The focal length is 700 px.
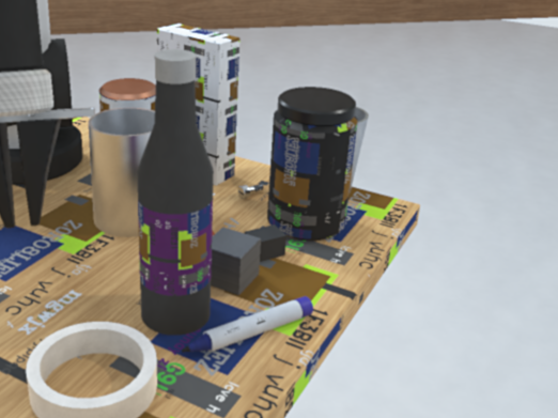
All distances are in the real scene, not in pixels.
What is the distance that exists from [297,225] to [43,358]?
298 millimetres

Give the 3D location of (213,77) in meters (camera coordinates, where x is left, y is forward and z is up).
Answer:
(0.073, 0.776, 0.146)

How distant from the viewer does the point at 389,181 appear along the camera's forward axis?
2496 millimetres

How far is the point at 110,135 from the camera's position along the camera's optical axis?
2.185 feet

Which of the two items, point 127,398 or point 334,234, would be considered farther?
point 334,234

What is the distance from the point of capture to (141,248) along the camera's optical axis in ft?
1.85

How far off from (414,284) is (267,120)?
1233 mm

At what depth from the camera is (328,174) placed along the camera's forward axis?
69.7 cm

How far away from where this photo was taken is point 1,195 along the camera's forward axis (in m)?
0.49

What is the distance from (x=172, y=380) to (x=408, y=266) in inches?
60.55

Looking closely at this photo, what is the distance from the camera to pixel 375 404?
1525 millimetres

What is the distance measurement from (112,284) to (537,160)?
7.828 feet

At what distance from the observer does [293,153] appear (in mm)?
690

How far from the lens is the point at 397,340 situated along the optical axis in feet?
5.64

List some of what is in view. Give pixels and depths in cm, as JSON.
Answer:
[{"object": "block", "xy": [269, 242], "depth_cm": 69.1}, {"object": "jar", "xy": [311, 161], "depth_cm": 68.8}, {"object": "marker", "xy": [251, 325], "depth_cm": 58.4}]

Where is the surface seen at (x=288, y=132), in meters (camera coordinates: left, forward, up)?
(-0.009, 0.684, 0.075)
